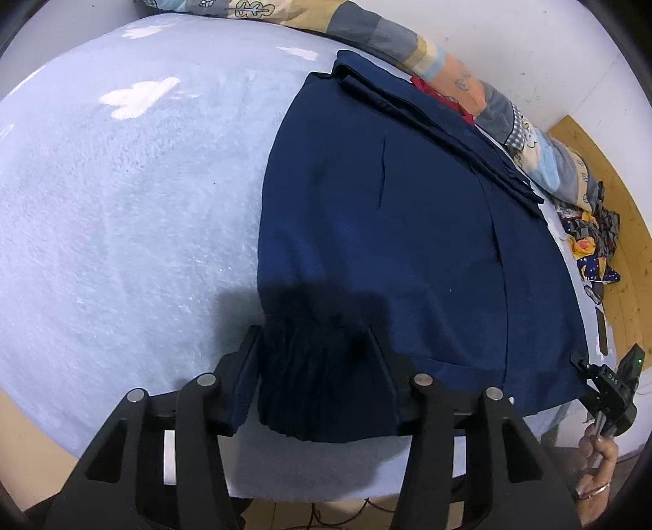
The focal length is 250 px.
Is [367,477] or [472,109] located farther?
[472,109]

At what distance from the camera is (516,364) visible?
0.153m

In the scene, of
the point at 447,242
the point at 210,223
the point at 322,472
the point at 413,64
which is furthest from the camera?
the point at 413,64

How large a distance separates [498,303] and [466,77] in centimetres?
68.0

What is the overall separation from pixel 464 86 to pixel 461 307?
0.675m

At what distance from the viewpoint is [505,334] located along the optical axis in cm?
16.1

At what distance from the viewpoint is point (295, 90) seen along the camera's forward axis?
244 mm

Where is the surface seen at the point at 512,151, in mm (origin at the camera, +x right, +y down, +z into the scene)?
(623, -359, 539)

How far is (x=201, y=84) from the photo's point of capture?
20.5 centimetres

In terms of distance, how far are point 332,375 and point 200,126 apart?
0.210m

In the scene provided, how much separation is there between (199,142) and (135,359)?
0.528 feet

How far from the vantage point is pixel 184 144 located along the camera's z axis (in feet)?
0.528

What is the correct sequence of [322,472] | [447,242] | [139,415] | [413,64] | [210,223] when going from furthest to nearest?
[413,64], [447,242], [210,223], [322,472], [139,415]

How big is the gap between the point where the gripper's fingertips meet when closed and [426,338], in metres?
0.069

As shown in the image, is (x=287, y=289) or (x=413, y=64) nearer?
(x=287, y=289)

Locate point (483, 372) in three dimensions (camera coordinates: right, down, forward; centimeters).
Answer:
(12.1, 7.6, 13.7)

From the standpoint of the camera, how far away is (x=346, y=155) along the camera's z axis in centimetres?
17.1

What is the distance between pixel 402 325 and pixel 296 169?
11.4 centimetres

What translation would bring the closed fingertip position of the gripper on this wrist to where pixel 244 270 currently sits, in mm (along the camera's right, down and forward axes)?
(-38, -33, 7)

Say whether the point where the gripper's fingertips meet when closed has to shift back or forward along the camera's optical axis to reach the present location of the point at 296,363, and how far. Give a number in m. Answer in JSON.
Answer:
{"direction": "back", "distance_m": 0.027}

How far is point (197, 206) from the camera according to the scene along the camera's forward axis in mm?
143

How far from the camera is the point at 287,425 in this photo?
9.4cm

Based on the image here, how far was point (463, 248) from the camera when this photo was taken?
183mm

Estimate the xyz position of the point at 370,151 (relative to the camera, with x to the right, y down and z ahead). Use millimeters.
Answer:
(47, -94, 185)

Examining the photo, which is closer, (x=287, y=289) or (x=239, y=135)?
(x=287, y=289)

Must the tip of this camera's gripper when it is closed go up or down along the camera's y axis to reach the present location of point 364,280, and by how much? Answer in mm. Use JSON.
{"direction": "up", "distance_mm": 27}

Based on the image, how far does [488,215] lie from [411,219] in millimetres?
142
